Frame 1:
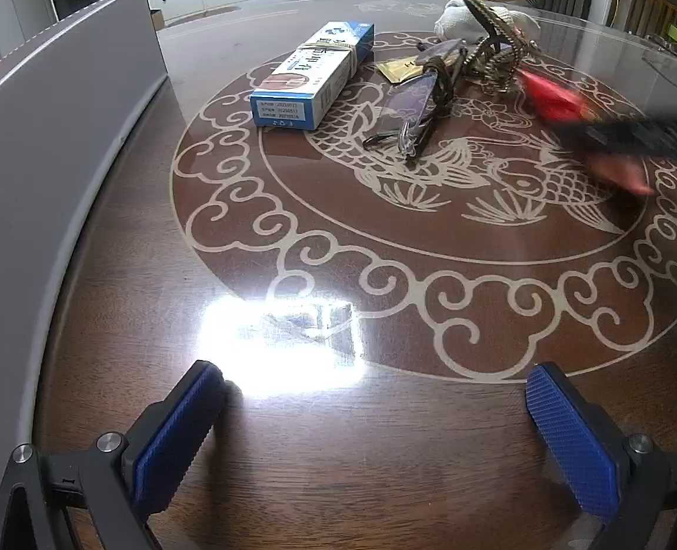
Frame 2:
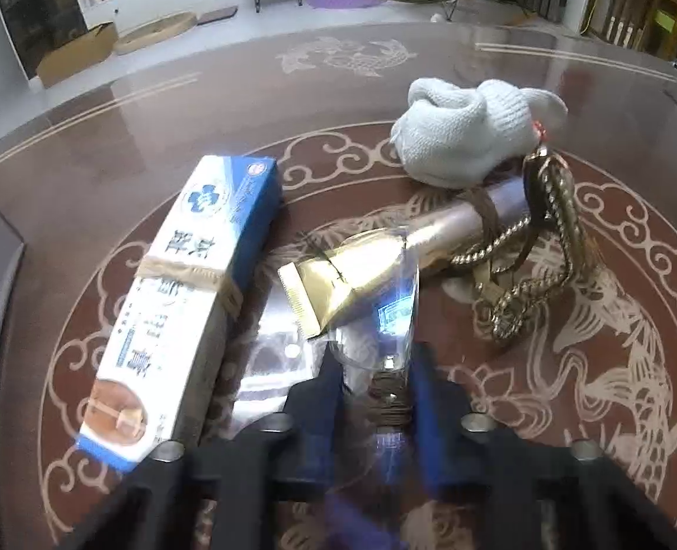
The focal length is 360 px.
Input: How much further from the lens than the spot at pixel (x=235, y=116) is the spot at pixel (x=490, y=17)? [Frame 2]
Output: 133.2 centimeters
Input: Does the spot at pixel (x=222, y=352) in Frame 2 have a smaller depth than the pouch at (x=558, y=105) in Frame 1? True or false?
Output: true
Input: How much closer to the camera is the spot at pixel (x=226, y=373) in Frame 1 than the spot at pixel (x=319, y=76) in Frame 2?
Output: 13.1 centimeters
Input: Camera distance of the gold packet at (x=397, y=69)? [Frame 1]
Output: 22.9 centimeters
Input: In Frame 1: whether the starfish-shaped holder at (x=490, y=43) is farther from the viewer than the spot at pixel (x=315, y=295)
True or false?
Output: true
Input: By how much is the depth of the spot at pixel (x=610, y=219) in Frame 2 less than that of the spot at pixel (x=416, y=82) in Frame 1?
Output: 3.9 centimeters
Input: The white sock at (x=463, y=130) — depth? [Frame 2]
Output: 13.6 centimeters
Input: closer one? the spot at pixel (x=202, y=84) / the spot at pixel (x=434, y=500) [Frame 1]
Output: the spot at pixel (x=434, y=500)
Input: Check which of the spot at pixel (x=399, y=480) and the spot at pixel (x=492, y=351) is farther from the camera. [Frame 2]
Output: the spot at pixel (x=492, y=351)
